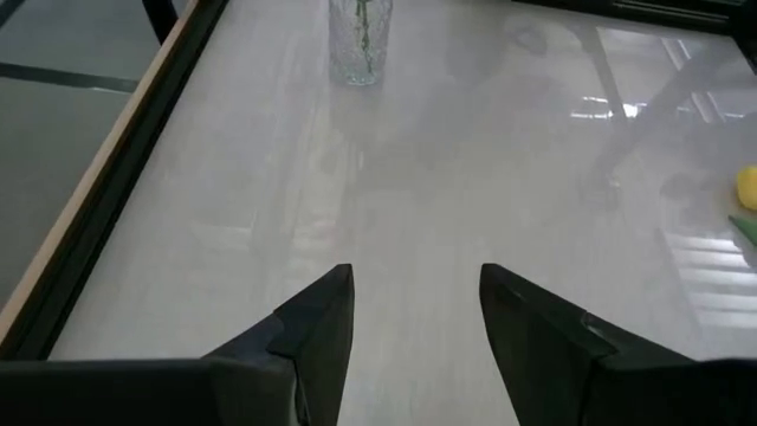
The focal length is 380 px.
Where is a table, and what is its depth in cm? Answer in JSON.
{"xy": [408, 312], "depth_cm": 31.6}
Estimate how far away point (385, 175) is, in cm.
38.0
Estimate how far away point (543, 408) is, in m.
0.074
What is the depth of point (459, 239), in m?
0.356
